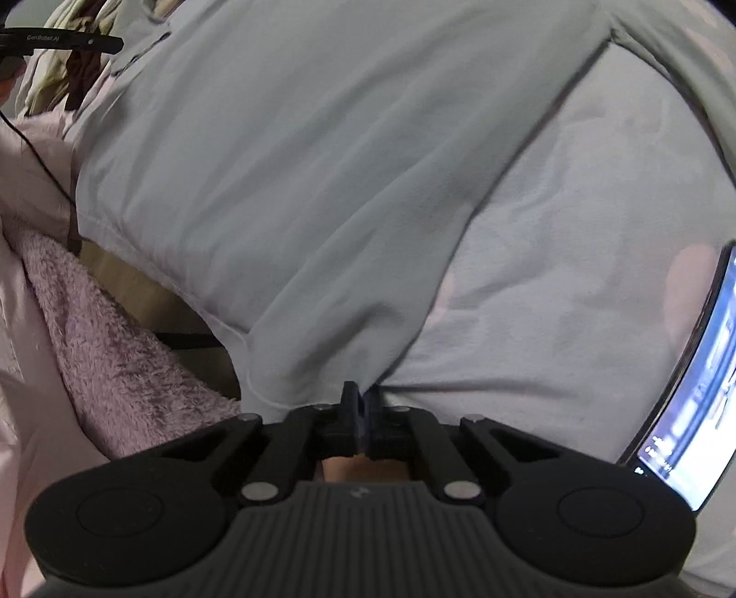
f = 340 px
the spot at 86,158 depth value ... 25.8 centimetres
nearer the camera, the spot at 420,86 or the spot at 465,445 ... the spot at 465,445
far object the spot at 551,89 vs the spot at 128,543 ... the spot at 551,89
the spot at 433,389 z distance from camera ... 14.5 centimetres
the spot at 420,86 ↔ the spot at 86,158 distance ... 35.0 centimetres
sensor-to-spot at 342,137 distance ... 17.0 centimetres
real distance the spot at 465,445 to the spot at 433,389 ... 6.4 centimetres
